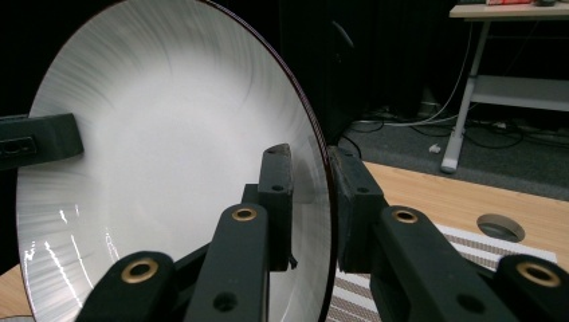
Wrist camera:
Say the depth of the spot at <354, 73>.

1.742 m

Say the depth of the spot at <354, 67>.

1.721 m

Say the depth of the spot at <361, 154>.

1.663 m

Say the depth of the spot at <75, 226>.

0.169 m

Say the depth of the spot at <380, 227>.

0.070 m

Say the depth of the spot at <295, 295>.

0.097 m

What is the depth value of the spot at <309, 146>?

0.098 m

